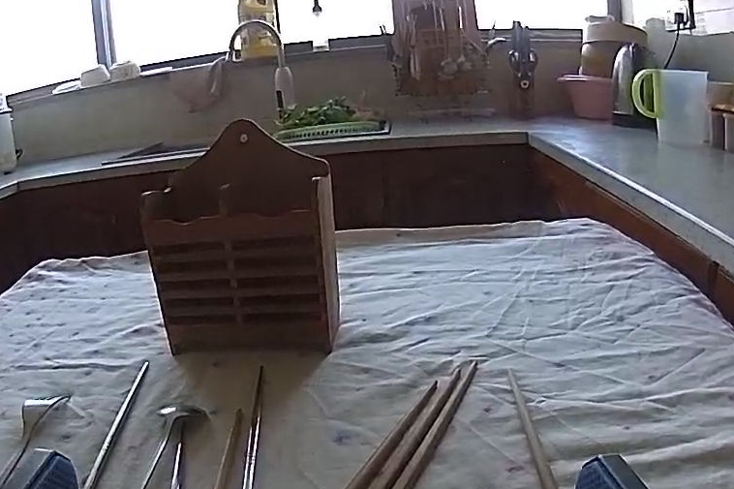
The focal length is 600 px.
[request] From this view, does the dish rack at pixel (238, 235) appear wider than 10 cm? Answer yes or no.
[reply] Yes
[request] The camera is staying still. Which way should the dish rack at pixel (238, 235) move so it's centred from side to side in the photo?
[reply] Right
